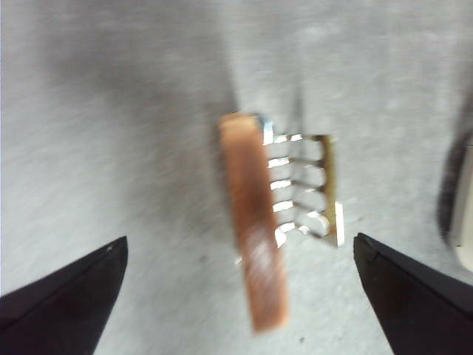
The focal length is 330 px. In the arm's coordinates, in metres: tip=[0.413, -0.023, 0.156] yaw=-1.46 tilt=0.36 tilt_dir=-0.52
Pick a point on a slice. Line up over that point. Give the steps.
Slice: pixel (255, 221)
Going straight down, the gripper lands at: (231, 233)
Gap right in the picture ≈ 0.011 m
Gap up in the picture ≈ 0.006 m
Picture right, in the arm's axes = (cos(yaw), sin(yaw)) = (cos(-1.46), sin(-1.46)) = (0.111, -0.994)
Picture up, in the arm's axes = (-sin(yaw), cos(yaw)) = (0.994, 0.111)
Move = gap right × picture right + gap up × picture up = 0.011 × (0.111, -0.994) + 0.006 × (0.994, 0.111) = (0.007, -0.010) m
New position = tip + move = (0.413, -0.023) + (0.007, -0.010) = (0.420, -0.033) m
Distance to move = √(0.007² + (-0.010)²) = 0.012 m
Lined up to begin with (within 0.02 m)? 0.012 < 0.02, so yes
